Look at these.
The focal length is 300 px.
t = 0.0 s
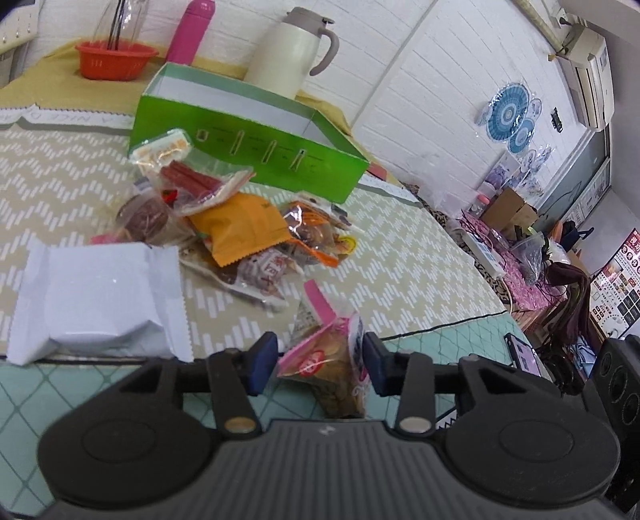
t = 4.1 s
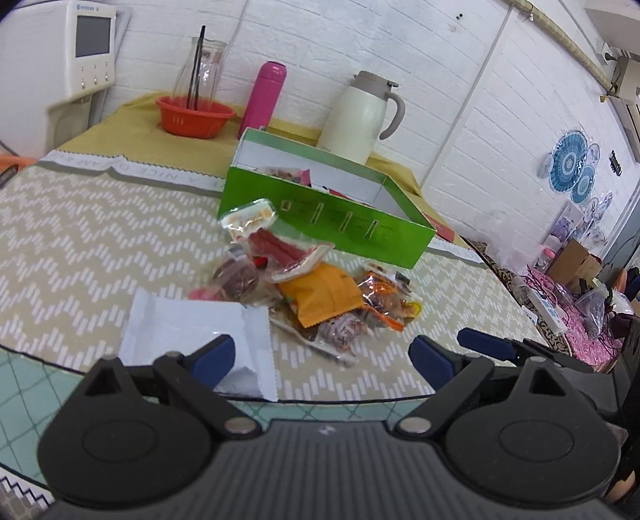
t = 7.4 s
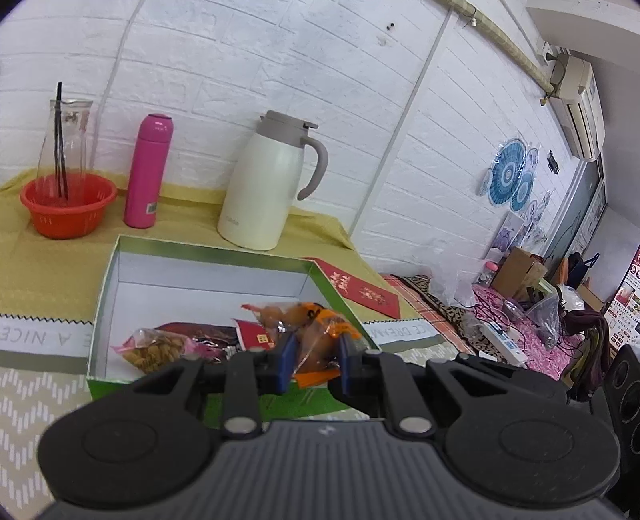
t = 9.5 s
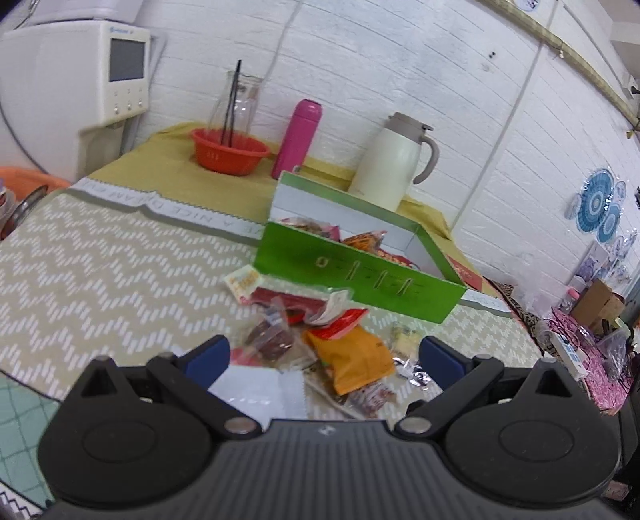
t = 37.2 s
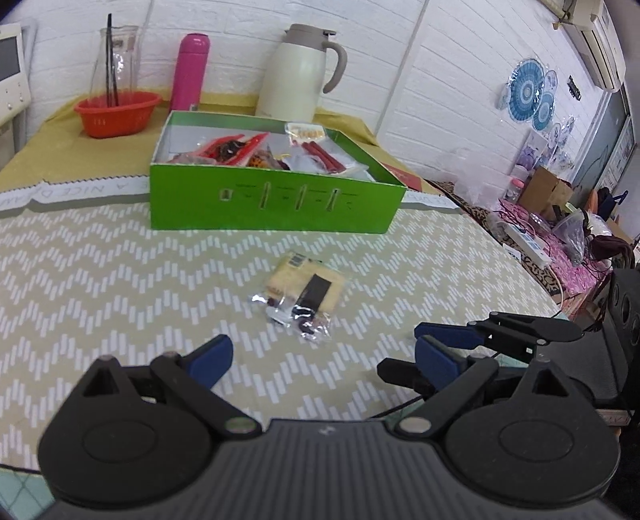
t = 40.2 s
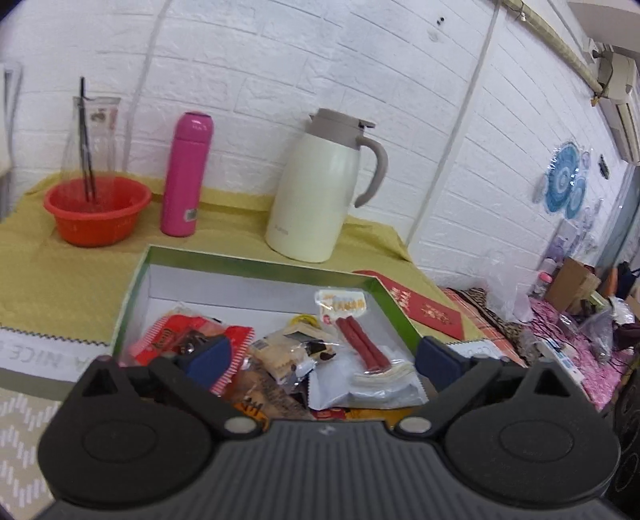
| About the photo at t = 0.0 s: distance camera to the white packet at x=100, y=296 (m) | 0.11 |
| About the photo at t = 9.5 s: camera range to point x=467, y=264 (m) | 0.71 |
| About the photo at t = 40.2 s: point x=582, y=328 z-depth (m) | 0.94 |
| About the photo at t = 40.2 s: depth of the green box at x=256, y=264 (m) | 0.32 |
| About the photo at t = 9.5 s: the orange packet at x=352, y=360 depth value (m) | 0.23 |
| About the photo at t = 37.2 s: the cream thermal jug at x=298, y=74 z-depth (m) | 0.51 |
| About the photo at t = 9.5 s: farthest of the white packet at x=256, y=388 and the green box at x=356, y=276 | green box |
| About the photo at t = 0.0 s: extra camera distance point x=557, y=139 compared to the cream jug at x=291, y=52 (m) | 0.82 |
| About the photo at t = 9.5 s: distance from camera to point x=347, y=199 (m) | 0.51 |
